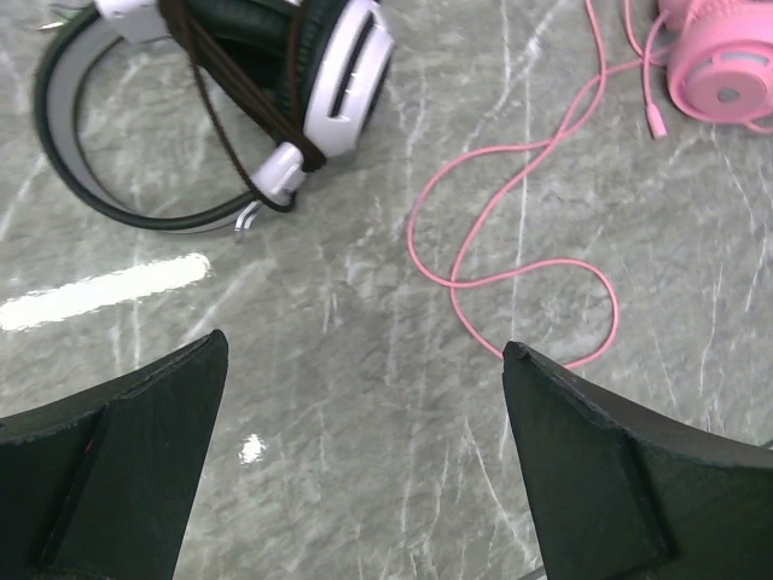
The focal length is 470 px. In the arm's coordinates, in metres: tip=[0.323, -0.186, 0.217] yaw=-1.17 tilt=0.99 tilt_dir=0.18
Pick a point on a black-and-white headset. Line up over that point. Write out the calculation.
Black-and-white headset: at (344, 41)
Going straight down, the gripper lands at: (288, 335)
Offset right in the image ≈ 0.012 m
Offset up in the image ≈ 0.159 m
Image right, in the arm's axes = (cos(yaw), sin(yaw)) = (cos(-1.17), sin(-1.17)) = (0.390, -0.921)
Image up, in the arm's axes = (-sin(yaw), cos(yaw)) = (0.921, 0.390)
Move = offset right × image right + offset up × image up = 0.012 × (0.390, -0.921) + 0.159 × (0.921, 0.390) = (0.151, 0.051) m
New position = tip + move = (0.323, -0.186) + (0.151, 0.051) = (0.474, -0.135) m
Length of the move = √(0.151² + 0.051²) = 0.159 m
Lined up to begin with (within 0.02 m)? 0.159 ≥ 0.02, so no
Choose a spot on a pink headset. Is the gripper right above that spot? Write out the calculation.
Pink headset: at (720, 59)
Going straight down, the gripper lands at: (288, 335)
Offset right in the image ≈ 0.334 m
Offset up in the image ≈ 0.229 m
Image right, in the arm's axes = (cos(yaw), sin(yaw)) = (cos(-1.17), sin(-1.17)) = (0.390, -0.921)
Image up, in the arm's axes = (-sin(yaw), cos(yaw)) = (0.921, 0.390)
Move = offset right × image right + offset up × image up = 0.334 × (0.390, -0.921) + 0.229 × (0.921, 0.390) = (0.341, -0.218) m
New position = tip + move = (0.323, -0.186) + (0.341, -0.218) = (0.664, -0.404) m
Length of the move = √(0.341² + (-0.218)²) = 0.405 m
Lined up (within 0.02 m)? 0.405 ≥ 0.02, so no
